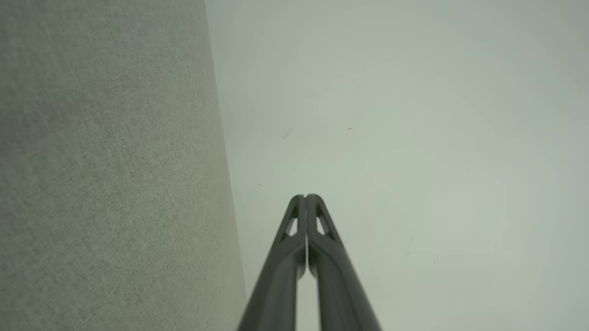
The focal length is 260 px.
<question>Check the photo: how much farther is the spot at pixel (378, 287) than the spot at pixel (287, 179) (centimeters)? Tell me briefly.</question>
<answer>Around 14.7 cm deeper.</answer>
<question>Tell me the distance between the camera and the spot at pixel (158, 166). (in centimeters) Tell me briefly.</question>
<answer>About 19.9 cm from the camera.</answer>
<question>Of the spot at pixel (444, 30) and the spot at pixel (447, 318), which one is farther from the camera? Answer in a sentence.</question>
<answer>The spot at pixel (447, 318) is farther.</answer>
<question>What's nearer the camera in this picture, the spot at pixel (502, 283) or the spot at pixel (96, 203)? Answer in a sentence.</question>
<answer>It's the spot at pixel (96, 203).</answer>
